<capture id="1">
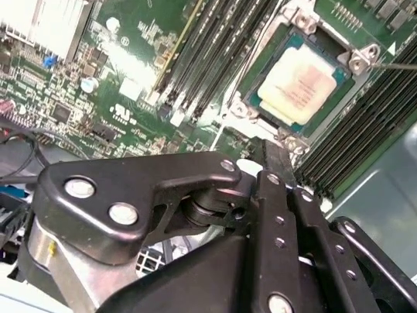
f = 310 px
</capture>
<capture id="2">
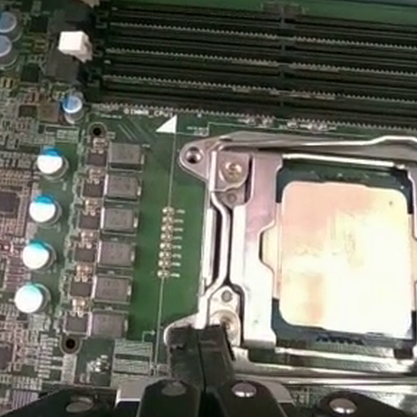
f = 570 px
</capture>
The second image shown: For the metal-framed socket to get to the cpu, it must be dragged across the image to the right.
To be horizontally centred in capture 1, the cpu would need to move left.
